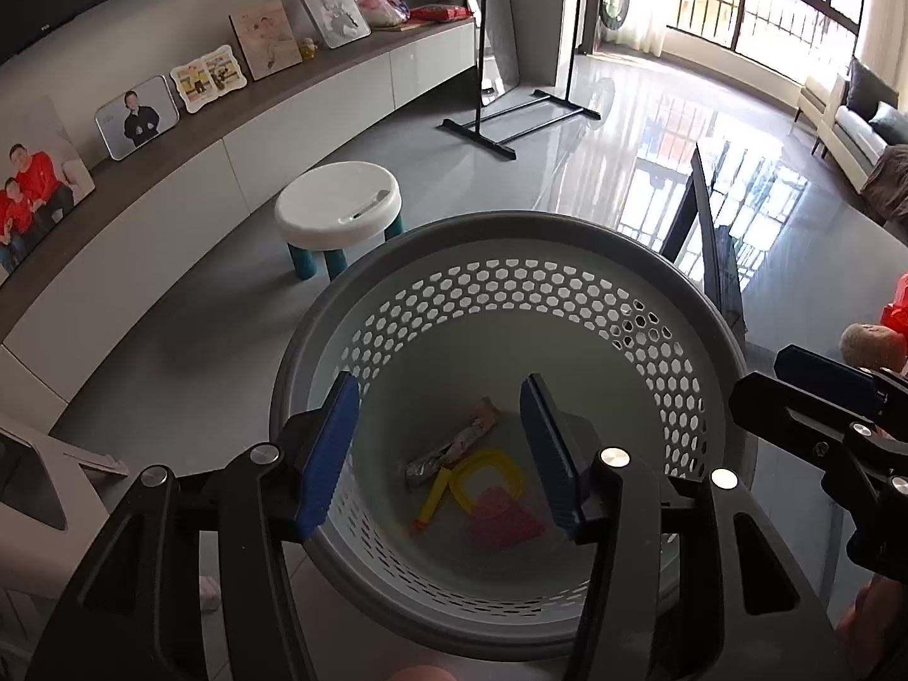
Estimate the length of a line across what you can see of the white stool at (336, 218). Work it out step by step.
Physical span ≈ 23.2 cm
Endpoints: (285, 238), (399, 195)
Span in pixels = √((399 - 285)² + (238 - 195)²) = 122 px
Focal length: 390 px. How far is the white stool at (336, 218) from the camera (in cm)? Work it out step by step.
Distance = focal length × physical span / span in pixels = 390 × 23.2 / 122 = 74.2 cm
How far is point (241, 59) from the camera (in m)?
0.728
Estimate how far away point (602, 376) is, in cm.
29.7
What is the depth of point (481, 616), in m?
0.125
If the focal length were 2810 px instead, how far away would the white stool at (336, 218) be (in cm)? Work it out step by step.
Distance = focal length × physical span / span in pixels = 2810 × 23.2 / 122 = 534.4 cm
